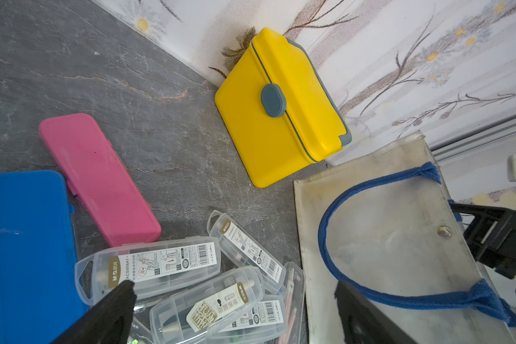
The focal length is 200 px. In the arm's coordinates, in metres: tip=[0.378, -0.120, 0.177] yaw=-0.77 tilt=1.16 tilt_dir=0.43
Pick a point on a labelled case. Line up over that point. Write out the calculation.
Labelled case: pixel (165, 266)
Where the gripper would land: (146, 298)
Gap right in the image ≈ 0.010 m
Gap up in the image ≈ 0.025 m
Image right, in the arm's axes = (cos(yaw), sin(yaw)) = (cos(-0.77), sin(-0.77)) = (0.718, -0.696)
Image up, in the arm's axes = (-sin(yaw), cos(yaw)) = (0.696, 0.718)
Move = gap right × image right + gap up × image up = 0.010 × (0.718, -0.696) + 0.025 × (0.696, 0.718) = (0.025, 0.011) m
Target = tip + move = (0.378, -0.120) + (0.025, 0.011) = (0.403, -0.109) m
Length of the move = √(0.025² + 0.011²) = 0.027 m
Lined up before the move (within 0.02 m)? 0.027 ≥ 0.02, so no
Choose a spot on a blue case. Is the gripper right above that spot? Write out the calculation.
Blue case: pixel (37, 304)
Where the gripper would land: (146, 298)
Gap right in the image ≈ -0.074 m
Gap up in the image ≈ -0.004 m
Image right, in the arm's axes = (cos(yaw), sin(yaw)) = (cos(-0.77), sin(-0.77)) = (0.718, -0.696)
Image up, in the arm's axes = (-sin(yaw), cos(yaw)) = (0.696, 0.718)
Move = gap right × image right + gap up × image up = -0.074 × (0.718, -0.696) + (-0.004) × (0.696, 0.718) = (-0.056, 0.049) m
Target = tip + move = (0.378, -0.120) + (-0.056, 0.049) = (0.322, -0.071) m
Length of the move = √((-0.056)² + 0.049²) = 0.074 m
Lined up (within 0.02 m)? 0.074 ≥ 0.02, so no
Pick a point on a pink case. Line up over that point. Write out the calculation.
Pink case: pixel (98, 179)
Where the gripper would land: (146, 298)
Gap right in the image ≈ -0.066 m
Gap up in the image ≈ 0.100 m
Image right, in the arm's axes = (cos(yaw), sin(yaw)) = (cos(-0.77), sin(-0.77)) = (0.718, -0.696)
Image up, in the arm's axes = (-sin(yaw), cos(yaw)) = (0.696, 0.718)
Move = gap right × image right + gap up × image up = -0.066 × (0.718, -0.696) + 0.100 × (0.696, 0.718) = (0.022, 0.118) m
Target = tip + move = (0.378, -0.120) + (0.022, 0.118) = (0.400, -0.002) m
Length of the move = √(0.022² + 0.118²) = 0.120 m
Lined up before the move (within 0.02 m)? 0.120 ≥ 0.02, so no
